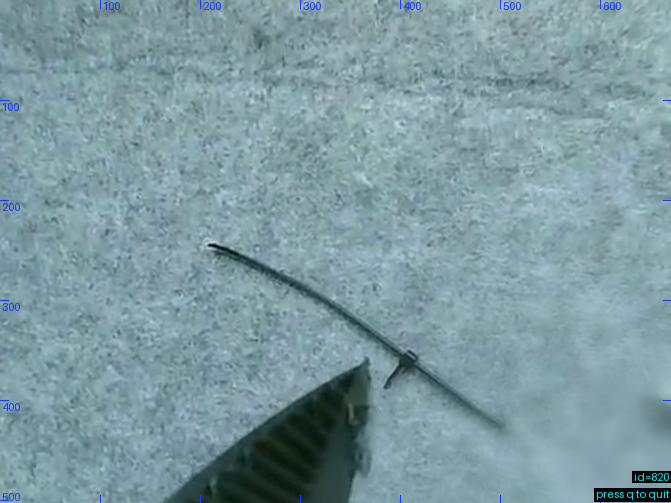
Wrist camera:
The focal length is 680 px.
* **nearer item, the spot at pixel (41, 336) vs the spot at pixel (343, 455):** The spot at pixel (343, 455).
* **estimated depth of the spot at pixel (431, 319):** 20.3 cm.
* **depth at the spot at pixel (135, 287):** 24.0 cm.
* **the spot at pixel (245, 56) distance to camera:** 22.3 cm.
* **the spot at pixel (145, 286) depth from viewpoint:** 23.8 cm.
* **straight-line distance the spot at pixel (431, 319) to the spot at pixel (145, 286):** 10.0 cm.
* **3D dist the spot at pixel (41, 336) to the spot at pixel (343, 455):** 17.4 cm.
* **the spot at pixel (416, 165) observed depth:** 20.4 cm.
